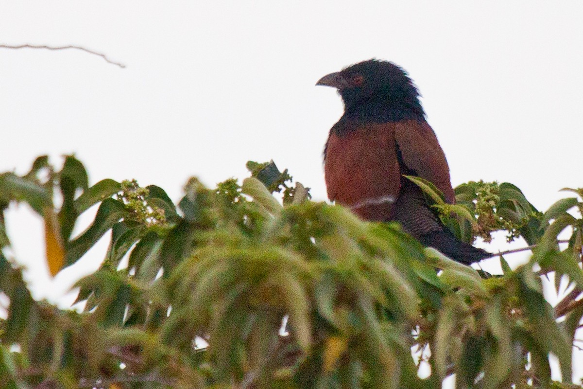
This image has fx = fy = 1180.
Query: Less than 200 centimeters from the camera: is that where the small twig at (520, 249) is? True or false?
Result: true
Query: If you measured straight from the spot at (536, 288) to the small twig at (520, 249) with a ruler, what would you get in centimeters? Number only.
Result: 23.6
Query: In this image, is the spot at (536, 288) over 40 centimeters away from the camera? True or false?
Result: true
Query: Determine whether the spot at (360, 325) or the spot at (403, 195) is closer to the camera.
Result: spot at (360, 325)
